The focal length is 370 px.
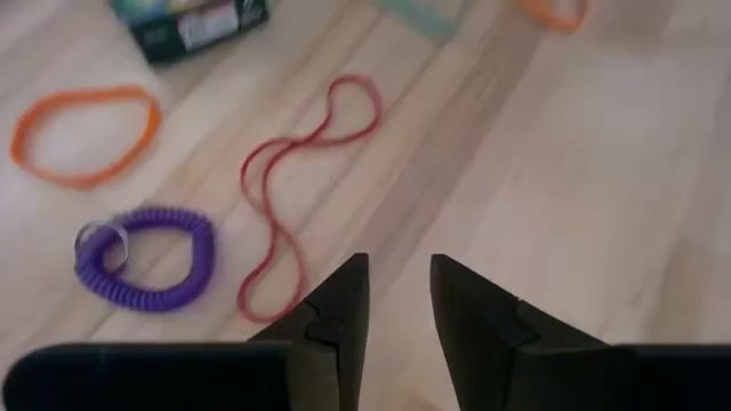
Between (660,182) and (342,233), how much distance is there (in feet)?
0.58

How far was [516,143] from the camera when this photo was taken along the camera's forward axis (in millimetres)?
200

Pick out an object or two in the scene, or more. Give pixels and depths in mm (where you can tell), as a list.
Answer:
- purple coil ring (143, 258)
- long red rubber band (271, 215)
- crayon box (189, 23): 182 mm
- orange band (85, 135)

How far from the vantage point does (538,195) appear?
7.48 inches

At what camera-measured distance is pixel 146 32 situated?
6.86 inches

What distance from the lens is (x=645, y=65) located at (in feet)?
0.75

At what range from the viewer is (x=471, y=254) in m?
0.18

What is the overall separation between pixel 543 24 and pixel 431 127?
0.368 feet

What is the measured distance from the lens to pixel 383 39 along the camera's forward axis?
0.22 m

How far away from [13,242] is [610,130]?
0.30 meters

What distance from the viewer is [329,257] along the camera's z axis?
169mm

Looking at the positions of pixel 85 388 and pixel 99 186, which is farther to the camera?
pixel 99 186

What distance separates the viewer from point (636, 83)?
0.22 m

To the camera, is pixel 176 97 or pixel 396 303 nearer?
pixel 396 303

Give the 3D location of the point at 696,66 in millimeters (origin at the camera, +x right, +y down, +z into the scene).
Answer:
(208, -90, 232)

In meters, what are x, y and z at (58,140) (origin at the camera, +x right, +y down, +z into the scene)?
(-0.149, -0.033, 0.176)

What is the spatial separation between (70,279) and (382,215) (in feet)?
0.45
